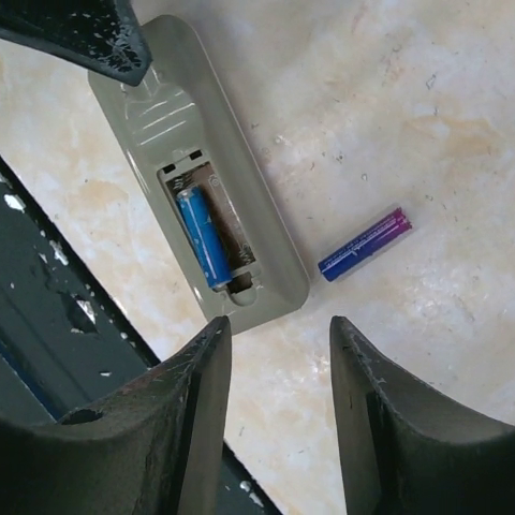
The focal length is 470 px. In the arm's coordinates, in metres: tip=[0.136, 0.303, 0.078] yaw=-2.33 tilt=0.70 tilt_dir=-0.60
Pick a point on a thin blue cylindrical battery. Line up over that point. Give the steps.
Thin blue cylindrical battery: at (190, 197)
Where the gripper would land: (298, 289)
Offset right in the image ≈ -0.045 m
Offset up in the image ≈ 0.039 m
Image right, in the arm's axes = (cos(yaw), sin(yaw)) = (cos(-2.33), sin(-2.33)) = (-0.688, -0.725)
Image up, in the arm's axes = (-sin(yaw), cos(yaw)) = (0.725, -0.688)
Move = offset right × image right + offset up × image up = -0.045 × (-0.688, -0.725) + 0.039 × (0.725, -0.688) = (0.059, 0.006) m
Goal = tip + move = (0.136, 0.303) + (0.059, 0.006) = (0.195, 0.309) m
Distance to move = √(0.059² + 0.006²) = 0.059 m
Lined up before the move (within 0.02 m)? 0.059 ≥ 0.02, so no
